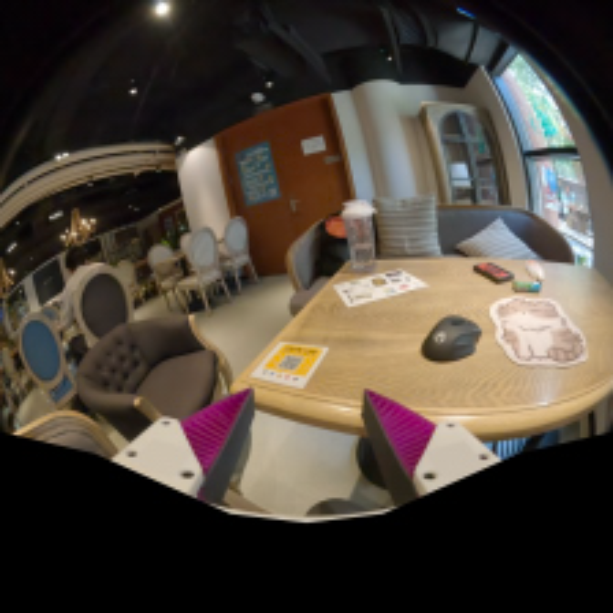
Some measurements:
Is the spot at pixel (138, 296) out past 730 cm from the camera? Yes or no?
No.
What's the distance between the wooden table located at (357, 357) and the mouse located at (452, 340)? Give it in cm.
16 cm.
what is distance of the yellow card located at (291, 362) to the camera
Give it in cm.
40 cm.
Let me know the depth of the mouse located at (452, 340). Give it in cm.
30 cm.
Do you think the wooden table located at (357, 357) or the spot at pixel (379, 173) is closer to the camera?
The wooden table located at (357, 357).
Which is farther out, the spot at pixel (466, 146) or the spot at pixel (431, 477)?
The spot at pixel (466, 146).
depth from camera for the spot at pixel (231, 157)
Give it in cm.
300 cm.
